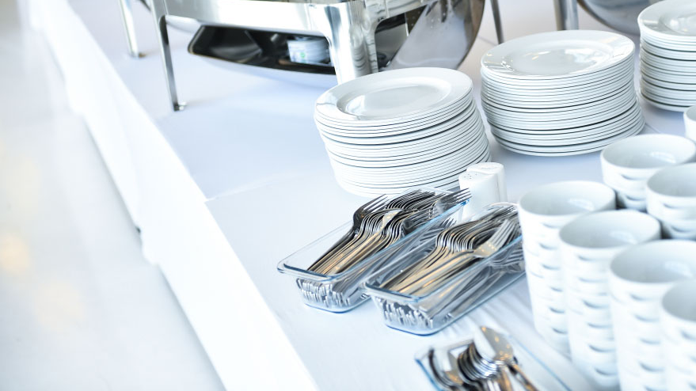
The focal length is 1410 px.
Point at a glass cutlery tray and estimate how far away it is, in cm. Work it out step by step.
Location: (354, 278)
Edge pixels: (298, 288), (465, 202)
Span in the image = √((465 - 298)² + (288 - 202)²) = 188 px
Real span ≈ 22.5 cm
Depth = focal length · real span / span in the image = 1410 · 22.5 / 188 = 168.8 cm
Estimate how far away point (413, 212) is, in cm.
175.0
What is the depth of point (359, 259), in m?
1.686
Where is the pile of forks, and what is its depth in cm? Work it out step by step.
Location: (451, 272)
Edge pixels: (382, 315), (518, 229)
Span in the image = √((518 - 382)² + (315 - 229)²) = 161 px
Real span ≈ 18.6 cm
Depth = focal length · real span / span in the image = 1410 · 18.6 / 161 = 162.9 cm
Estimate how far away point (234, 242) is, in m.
1.913
